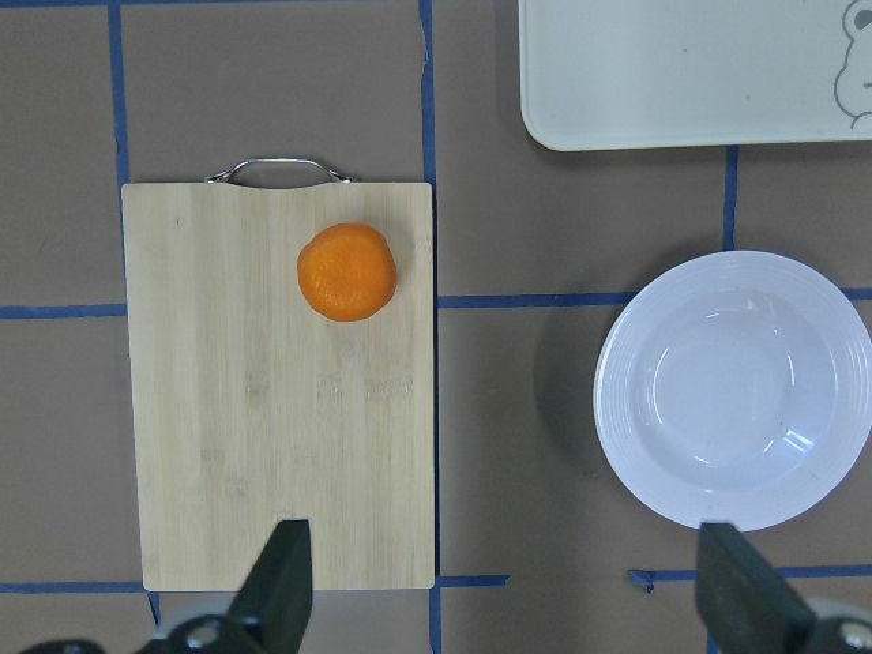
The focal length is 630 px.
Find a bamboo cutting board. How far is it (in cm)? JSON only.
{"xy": [277, 412], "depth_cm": 50.8}
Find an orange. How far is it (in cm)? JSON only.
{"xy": [346, 269], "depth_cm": 43.1}
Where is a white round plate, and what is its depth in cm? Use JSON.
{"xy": [733, 402], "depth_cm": 51.9}
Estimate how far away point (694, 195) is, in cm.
50.5
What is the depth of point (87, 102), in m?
0.49
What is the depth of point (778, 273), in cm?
48.2
